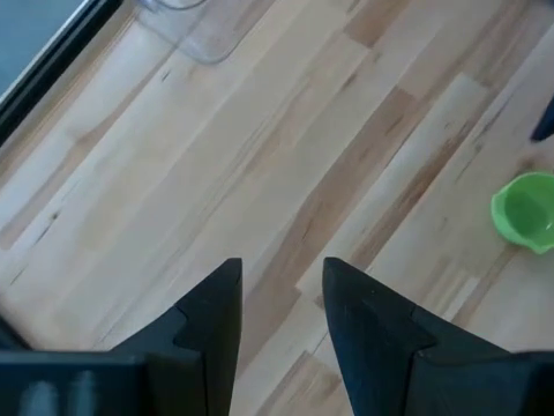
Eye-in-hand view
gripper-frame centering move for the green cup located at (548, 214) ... right: 0.26 m / down: 0.07 m
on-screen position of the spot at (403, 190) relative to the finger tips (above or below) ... above
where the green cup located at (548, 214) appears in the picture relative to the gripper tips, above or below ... above
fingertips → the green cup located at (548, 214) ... 0.36 m
